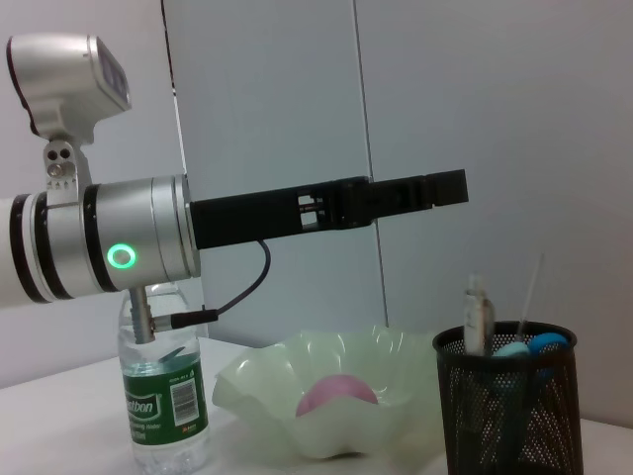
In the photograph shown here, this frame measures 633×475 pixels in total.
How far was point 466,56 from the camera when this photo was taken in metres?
0.51

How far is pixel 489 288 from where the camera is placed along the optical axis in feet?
1.73

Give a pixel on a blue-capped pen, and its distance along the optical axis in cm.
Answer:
(535, 347), 33.2 cm

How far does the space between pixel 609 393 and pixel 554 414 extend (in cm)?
16.0

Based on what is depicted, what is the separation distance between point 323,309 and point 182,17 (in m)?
0.47

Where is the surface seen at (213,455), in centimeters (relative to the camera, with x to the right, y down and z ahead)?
(-9.0, 17.7, 49.2)

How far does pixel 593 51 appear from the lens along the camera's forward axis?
1.410ft

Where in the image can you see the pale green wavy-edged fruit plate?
(326,396)

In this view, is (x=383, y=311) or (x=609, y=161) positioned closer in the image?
(x=609, y=161)

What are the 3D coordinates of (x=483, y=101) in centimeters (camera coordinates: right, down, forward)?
(13.3, -11.5, 50.2)

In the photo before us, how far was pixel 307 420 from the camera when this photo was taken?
419 millimetres

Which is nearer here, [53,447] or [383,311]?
[53,447]

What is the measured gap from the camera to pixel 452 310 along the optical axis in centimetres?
56.1

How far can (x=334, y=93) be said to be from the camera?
63.7 cm

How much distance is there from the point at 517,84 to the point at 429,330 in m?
0.24

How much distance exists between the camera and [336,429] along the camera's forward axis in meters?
0.43

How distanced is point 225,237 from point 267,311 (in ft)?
1.67

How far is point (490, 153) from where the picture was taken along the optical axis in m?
0.51

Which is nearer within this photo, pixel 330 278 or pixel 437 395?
pixel 437 395
